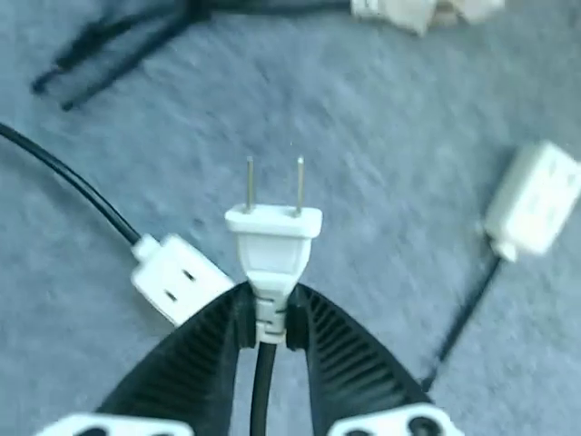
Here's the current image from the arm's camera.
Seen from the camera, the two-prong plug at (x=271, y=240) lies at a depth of 105 mm.
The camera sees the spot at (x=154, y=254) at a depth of 184 mm.
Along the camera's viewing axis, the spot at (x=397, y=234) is 213 mm out.
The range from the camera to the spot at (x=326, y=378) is 89 mm.
